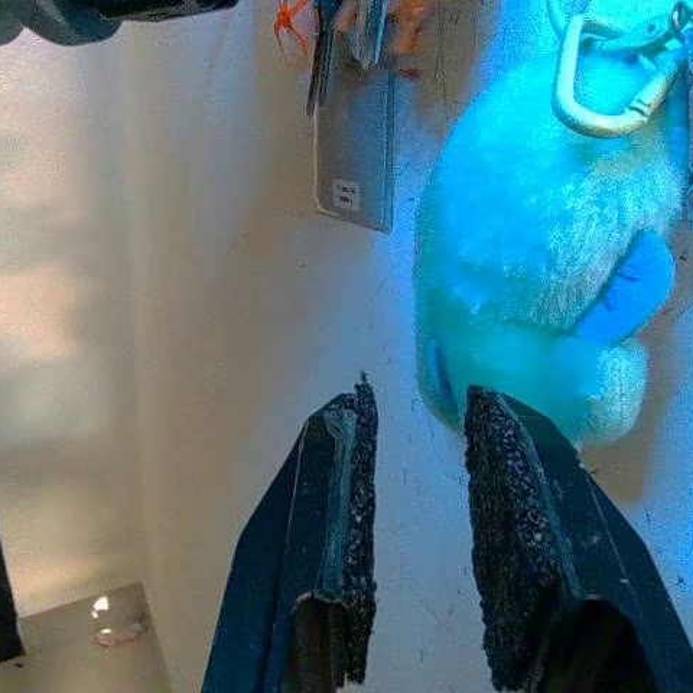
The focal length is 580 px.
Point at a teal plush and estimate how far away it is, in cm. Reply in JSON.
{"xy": [543, 267], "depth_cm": 12.2}
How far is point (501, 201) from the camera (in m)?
0.12
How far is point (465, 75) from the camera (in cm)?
19.5
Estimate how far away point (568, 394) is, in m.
0.13
